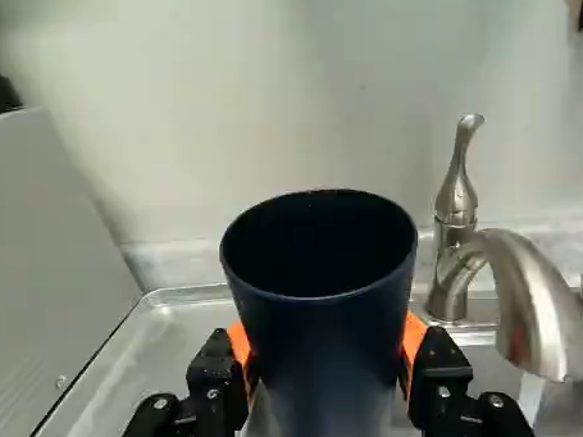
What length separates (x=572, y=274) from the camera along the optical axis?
0.432 metres

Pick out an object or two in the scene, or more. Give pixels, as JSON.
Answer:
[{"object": "dark blue cup", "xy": [327, 349]}]

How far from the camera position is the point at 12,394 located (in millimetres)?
323

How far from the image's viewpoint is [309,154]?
457 millimetres

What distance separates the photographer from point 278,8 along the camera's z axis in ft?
1.286

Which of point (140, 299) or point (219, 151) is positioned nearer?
point (219, 151)

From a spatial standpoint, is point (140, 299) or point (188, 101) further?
point (140, 299)

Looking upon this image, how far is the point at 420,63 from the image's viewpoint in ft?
1.269

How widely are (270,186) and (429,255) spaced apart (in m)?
0.270

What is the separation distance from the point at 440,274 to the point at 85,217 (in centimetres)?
47.6

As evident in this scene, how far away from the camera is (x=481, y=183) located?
433mm

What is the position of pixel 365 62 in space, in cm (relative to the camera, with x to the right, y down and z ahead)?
(9.3, -19.0, 39.7)

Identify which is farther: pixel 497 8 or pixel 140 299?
pixel 140 299

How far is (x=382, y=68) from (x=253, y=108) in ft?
0.573

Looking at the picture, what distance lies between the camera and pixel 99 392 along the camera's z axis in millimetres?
405

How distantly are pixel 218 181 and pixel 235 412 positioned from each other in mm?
409

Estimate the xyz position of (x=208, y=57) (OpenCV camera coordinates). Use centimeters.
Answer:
(-10.1, -19.9, 42.7)

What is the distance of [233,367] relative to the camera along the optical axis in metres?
0.128
